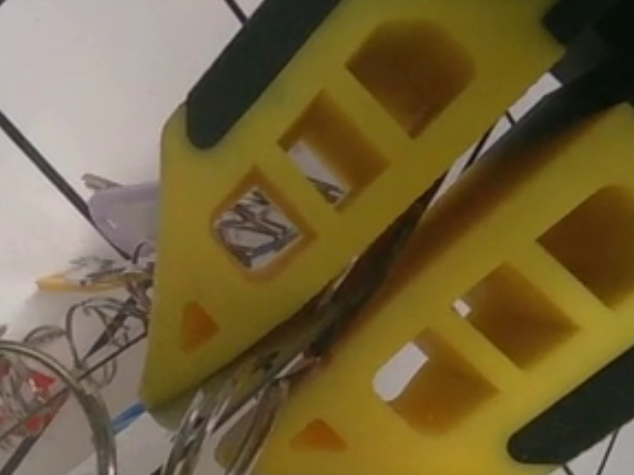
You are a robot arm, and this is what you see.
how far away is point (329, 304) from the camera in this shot ~10.0 cm
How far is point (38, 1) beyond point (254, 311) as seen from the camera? ~16.8 cm
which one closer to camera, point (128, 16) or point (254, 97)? Point (254, 97)
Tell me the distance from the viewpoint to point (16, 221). ~26.0 cm
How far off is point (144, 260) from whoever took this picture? ~29.2 cm
